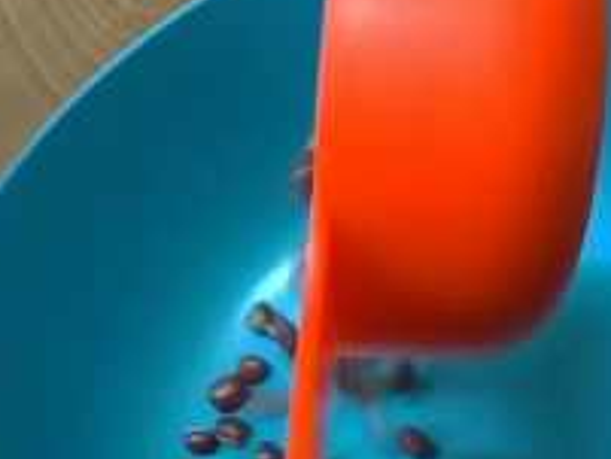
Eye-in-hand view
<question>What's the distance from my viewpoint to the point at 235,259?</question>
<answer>Estimated at 9.4 inches.</answer>
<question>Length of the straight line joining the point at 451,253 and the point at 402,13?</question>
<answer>My estimate is 0.9 inches.</answer>
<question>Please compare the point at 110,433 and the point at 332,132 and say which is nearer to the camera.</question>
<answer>The point at 332,132, I think.</answer>
